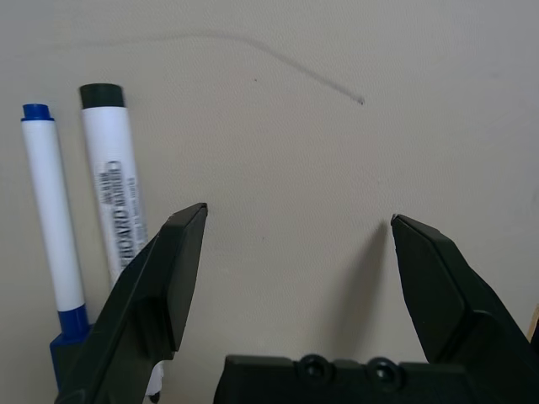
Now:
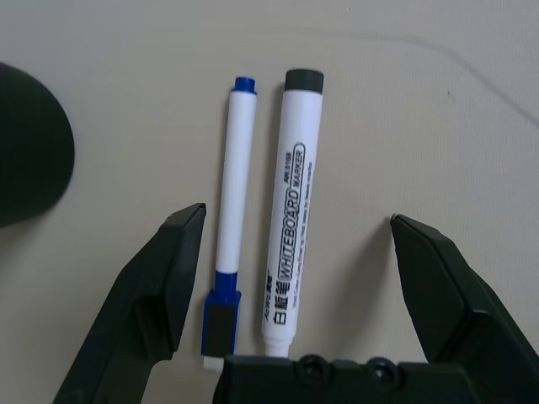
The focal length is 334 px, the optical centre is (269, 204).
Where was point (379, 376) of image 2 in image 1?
on the gripper
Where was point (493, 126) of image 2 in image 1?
[307, 104]
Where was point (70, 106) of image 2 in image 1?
out of view
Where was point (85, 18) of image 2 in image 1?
out of view
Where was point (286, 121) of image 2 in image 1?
[93, 141]
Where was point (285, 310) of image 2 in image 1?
hidden
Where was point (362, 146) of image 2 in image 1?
[181, 150]
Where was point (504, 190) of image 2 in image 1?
[334, 165]
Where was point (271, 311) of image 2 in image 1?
hidden
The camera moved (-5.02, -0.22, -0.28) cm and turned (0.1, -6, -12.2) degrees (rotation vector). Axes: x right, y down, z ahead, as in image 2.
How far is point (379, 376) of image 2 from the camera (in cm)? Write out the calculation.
Match in image 1: it moves with the camera, so can't triangulate
Depth ≈ 5.9 cm
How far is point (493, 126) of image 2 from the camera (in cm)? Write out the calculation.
Match in image 1: (307, 104)
Lens distortion: small
Without the rotation = (307, 104) rotated by (-0.1, 6, 12.2) degrees = (364, 117)
Parallax in x = 364 - 493 = -129 px
Pixels from centre = 364 - 269 = 95 px
Depth = (focal length · move right - pixels from centre · move ahead) / parallax = (334 · (-5.02) - 95 · (-0.28)) / (-129) = (-1676.68 - (-26.6)) / (-129) = -1650.08 / (-129) = 12.8 cm
